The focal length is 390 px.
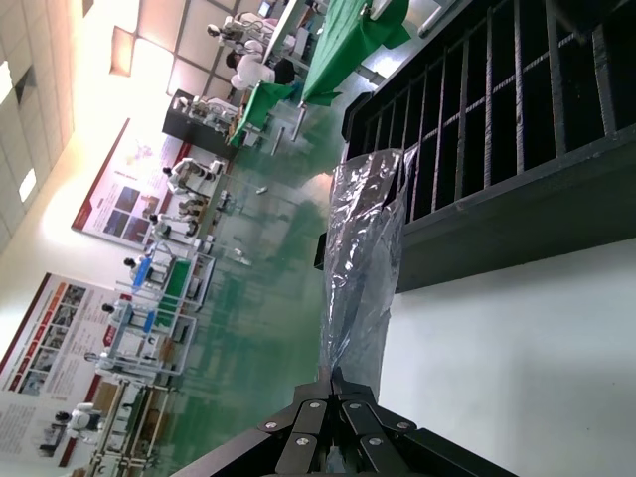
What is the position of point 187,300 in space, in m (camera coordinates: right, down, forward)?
(-2.071, 1.035, 6.299)

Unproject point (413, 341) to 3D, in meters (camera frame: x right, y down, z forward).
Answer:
(0.150, 0.160, 0.594)

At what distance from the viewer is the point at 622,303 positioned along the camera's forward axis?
1.192 ft

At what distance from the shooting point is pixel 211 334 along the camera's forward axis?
17.938ft

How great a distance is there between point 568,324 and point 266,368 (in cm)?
312.2

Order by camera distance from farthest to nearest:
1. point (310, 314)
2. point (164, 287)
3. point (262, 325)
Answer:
point (164, 287) → point (262, 325) → point (310, 314)

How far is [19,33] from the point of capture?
4.949 meters

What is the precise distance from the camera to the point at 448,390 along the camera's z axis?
0.503 metres

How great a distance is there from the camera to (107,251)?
282.86 inches

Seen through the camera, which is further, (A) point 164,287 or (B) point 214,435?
(A) point 164,287

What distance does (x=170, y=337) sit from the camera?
20.550ft

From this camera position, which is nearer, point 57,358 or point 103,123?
point 57,358

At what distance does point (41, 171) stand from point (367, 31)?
7.250 m

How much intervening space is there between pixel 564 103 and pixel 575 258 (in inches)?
6.56

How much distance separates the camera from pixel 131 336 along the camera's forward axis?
20.833ft

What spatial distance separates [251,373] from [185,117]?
5.820 meters

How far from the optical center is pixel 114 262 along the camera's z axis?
23.563ft

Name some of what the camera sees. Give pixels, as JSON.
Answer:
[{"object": "bag", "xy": [362, 257]}]
